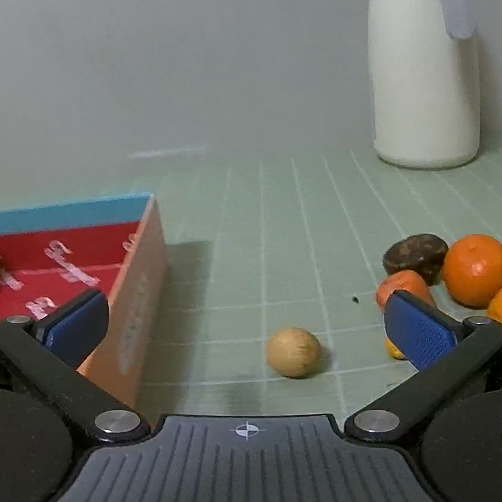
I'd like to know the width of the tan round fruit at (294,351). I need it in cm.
2.7 cm.
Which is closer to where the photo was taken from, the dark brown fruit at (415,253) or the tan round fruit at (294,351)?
The tan round fruit.
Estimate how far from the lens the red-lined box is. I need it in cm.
33.8 cm.
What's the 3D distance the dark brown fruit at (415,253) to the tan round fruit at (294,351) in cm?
10.8 cm.
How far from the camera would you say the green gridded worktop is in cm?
42.4 cm.
